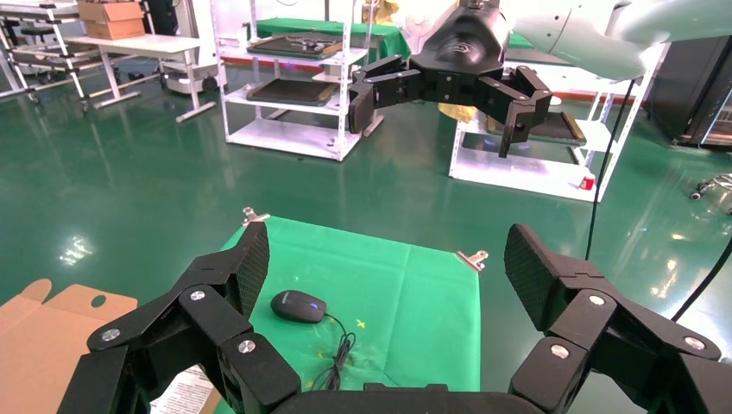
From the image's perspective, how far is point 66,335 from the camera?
1.991 feet

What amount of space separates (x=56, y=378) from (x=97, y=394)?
658 millimetres

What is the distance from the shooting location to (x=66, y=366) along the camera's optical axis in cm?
56.5

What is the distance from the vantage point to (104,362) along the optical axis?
0.082m

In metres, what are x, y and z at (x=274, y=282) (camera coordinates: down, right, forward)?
(0.146, -0.188, 0.769)

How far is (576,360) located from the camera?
0.081 metres

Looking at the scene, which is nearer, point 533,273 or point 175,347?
point 175,347

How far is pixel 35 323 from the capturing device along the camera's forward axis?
0.623 meters

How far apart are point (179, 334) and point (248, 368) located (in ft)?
0.101

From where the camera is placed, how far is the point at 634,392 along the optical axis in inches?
3.93

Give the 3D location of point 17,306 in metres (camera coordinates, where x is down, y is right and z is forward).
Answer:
(0.166, -0.608, 0.649)

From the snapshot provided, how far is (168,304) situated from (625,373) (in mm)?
125

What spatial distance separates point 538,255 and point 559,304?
19mm

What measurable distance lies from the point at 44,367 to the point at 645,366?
0.752 m

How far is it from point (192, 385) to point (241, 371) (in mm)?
594

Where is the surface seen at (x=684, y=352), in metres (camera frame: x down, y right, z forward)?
(0.033, 0.075, 0.088)

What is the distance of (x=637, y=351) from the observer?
0.095 m

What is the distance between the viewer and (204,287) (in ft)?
0.353

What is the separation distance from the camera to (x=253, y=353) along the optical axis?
0.083 metres
